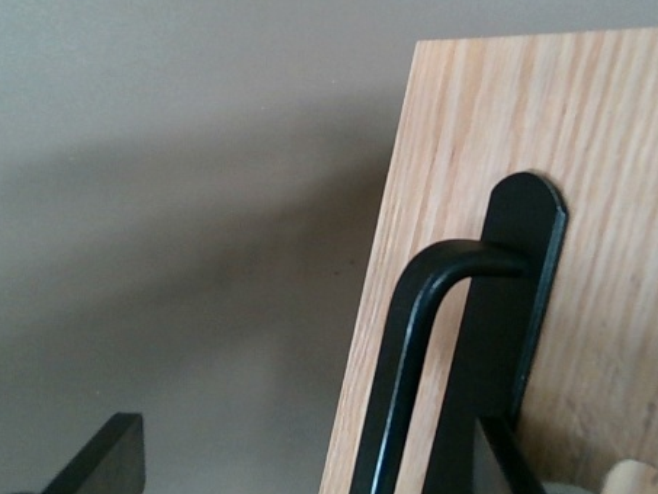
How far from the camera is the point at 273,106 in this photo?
0.371 metres

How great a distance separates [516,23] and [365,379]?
32.9 cm

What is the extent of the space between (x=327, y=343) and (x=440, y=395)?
263 millimetres

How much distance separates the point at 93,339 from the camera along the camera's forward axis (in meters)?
0.368

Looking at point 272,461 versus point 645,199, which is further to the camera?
point 272,461

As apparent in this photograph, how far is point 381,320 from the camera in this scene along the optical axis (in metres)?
0.220

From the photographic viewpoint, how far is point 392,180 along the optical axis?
0.737 feet

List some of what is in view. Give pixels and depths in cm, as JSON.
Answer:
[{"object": "handle bar", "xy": [400, 381], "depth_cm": 15.7}]

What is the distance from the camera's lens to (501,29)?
1.377ft

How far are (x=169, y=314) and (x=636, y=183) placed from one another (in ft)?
1.032

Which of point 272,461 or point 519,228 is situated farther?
point 272,461

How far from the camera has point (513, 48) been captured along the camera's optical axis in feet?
0.570

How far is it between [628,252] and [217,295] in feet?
0.984

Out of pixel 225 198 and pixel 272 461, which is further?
pixel 272 461

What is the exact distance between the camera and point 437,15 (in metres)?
0.397

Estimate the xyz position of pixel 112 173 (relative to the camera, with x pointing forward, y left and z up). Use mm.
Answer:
(345, 132, 45)

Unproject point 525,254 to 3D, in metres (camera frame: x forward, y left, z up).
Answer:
(0.157, -0.055, -0.002)

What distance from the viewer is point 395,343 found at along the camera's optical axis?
15.9 cm
